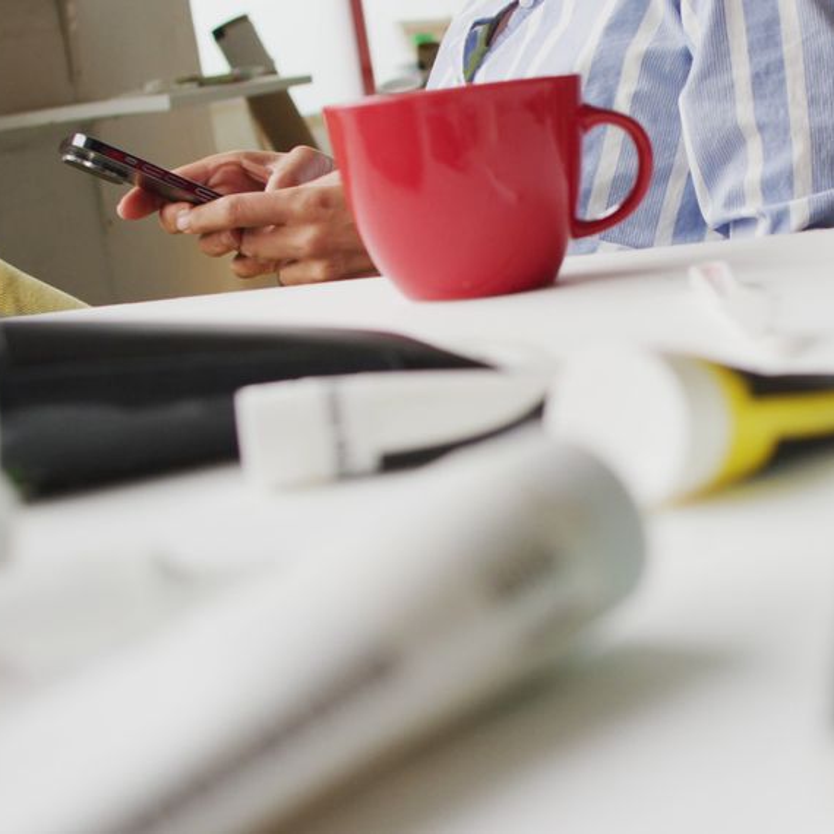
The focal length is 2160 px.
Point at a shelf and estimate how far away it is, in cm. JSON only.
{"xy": [82, 114], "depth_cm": 257.2}
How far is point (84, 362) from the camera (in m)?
0.60
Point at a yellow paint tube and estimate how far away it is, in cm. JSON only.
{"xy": [697, 419], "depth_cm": 55.0}
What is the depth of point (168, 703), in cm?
42.3
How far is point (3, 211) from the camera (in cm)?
270.0
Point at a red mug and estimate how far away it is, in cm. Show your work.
Pixel: (474, 183)
Edges: (347, 193), (651, 164)
Size in pixels = √((651 - 347)² + (193 - 164)²) = 305 px
True size ≈ 11.8 cm
Distance = focal length × true size / size in pixels = 2160 × 11.8 / 305 = 83.6 cm
